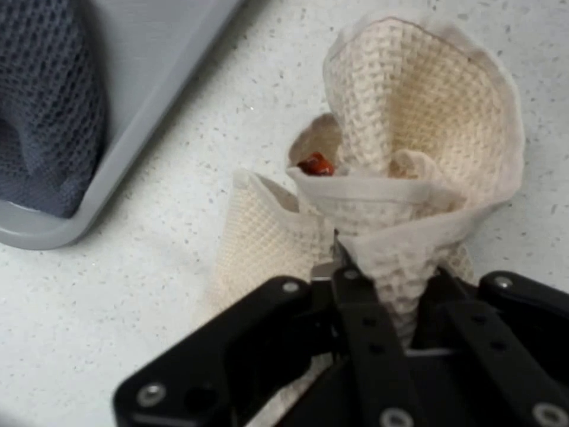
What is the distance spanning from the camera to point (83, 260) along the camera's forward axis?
29.1 centimetres

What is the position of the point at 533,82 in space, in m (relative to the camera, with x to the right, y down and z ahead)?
(0.115, -0.061, 0.199)

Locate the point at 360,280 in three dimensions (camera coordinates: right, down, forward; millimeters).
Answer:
(22, 19, 124)

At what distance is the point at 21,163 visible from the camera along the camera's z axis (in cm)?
25.8

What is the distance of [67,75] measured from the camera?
20.7 cm

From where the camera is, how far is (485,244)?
0.781ft

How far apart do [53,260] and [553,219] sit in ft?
1.009

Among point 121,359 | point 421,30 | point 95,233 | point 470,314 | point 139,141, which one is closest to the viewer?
point 470,314

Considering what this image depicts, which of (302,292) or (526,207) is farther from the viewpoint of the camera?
(526,207)

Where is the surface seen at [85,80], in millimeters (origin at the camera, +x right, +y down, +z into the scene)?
(-98, -66, 213)

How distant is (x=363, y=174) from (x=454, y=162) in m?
0.035

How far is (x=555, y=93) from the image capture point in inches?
7.84

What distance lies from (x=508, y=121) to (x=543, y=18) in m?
0.083

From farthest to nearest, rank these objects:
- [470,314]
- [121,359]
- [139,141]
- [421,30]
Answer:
1. [121,359]
2. [139,141]
3. [421,30]
4. [470,314]

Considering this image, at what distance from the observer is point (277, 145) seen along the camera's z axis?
233 millimetres

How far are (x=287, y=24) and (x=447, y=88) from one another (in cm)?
9.4

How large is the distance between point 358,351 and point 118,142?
7.34 inches

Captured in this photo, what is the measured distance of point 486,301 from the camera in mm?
118

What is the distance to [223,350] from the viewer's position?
0.095 metres

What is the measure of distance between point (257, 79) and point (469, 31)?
10.1 cm

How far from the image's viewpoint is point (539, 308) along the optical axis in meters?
0.109

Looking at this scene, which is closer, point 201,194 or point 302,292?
point 302,292

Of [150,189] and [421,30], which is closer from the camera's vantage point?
[421,30]
